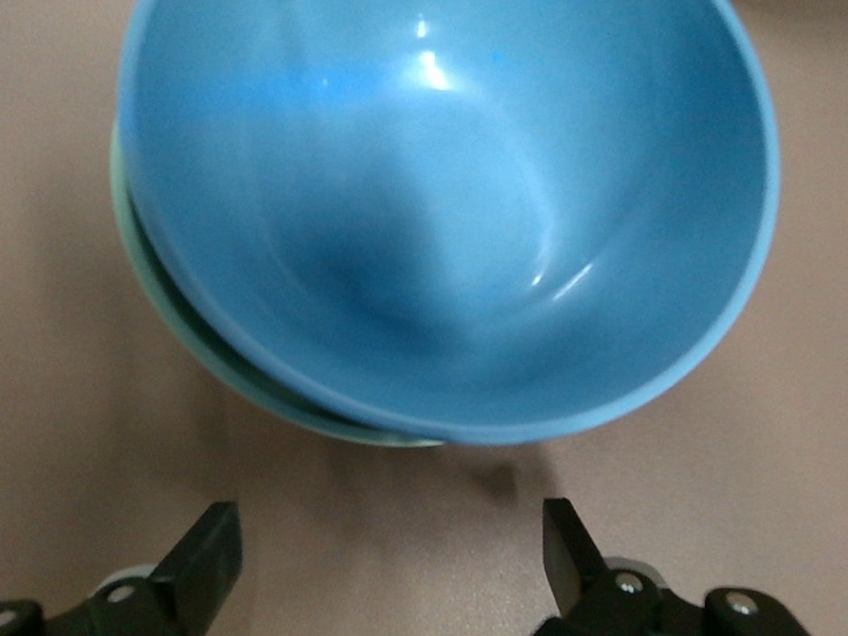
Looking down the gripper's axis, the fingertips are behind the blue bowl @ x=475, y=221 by 2.9 centimeters.
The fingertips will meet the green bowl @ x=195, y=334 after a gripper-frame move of 5.0 centimeters left, 5.9 centimeters up and 2.3 centimeters back.
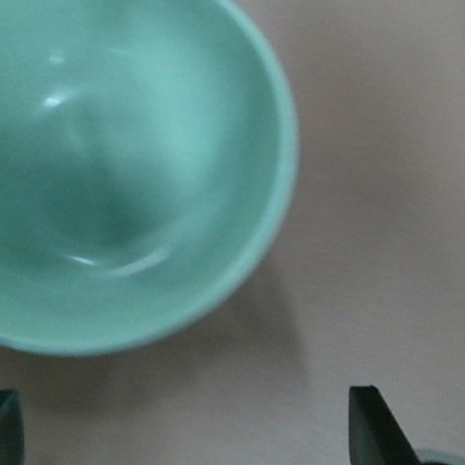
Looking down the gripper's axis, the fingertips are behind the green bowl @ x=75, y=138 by 6.5 centimeters.
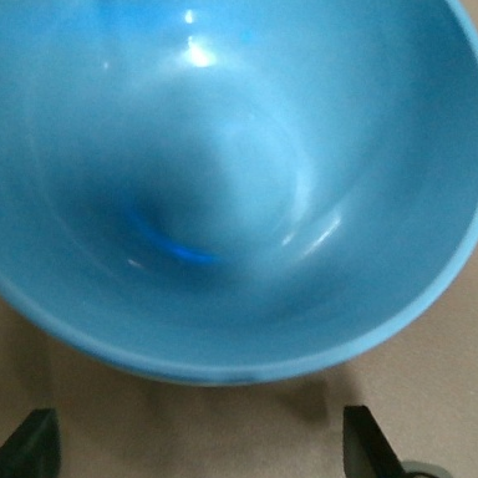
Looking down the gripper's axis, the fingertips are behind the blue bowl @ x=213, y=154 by 2.2 centimeters.
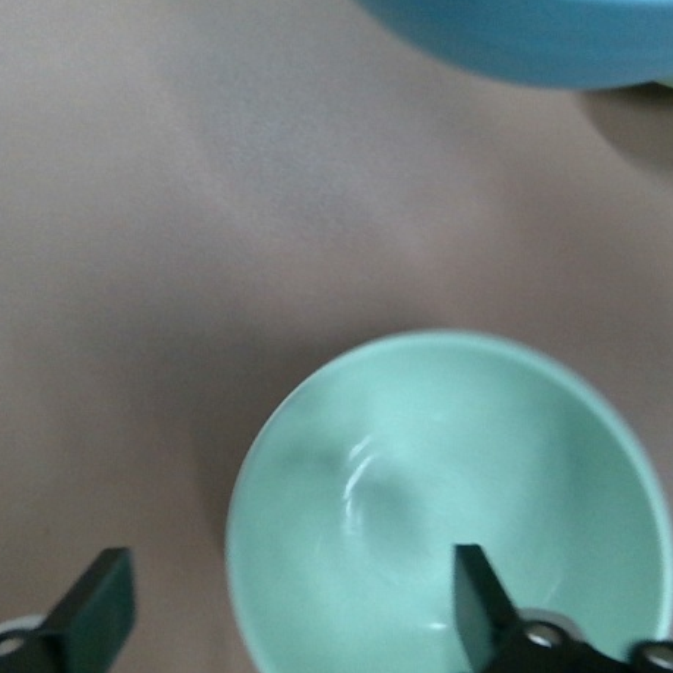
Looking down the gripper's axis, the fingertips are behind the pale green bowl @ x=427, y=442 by 6.7 centimeters.
